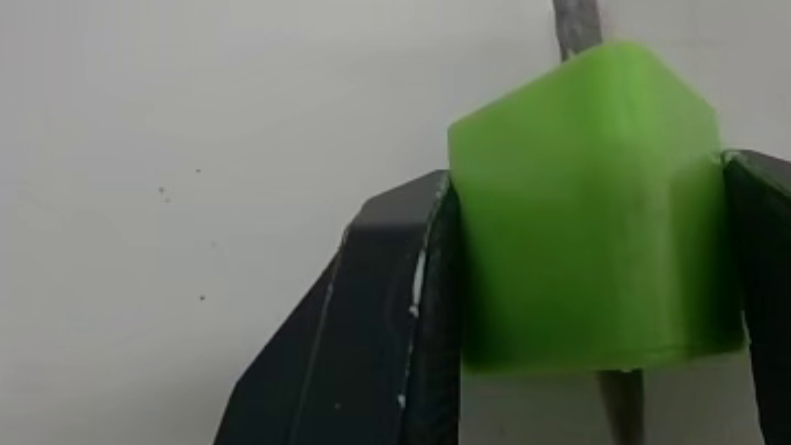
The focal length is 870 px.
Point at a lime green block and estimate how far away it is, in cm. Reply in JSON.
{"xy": [587, 177], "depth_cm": 8.0}
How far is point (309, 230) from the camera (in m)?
0.104
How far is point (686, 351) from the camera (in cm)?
7.6
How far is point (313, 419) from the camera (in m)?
0.061
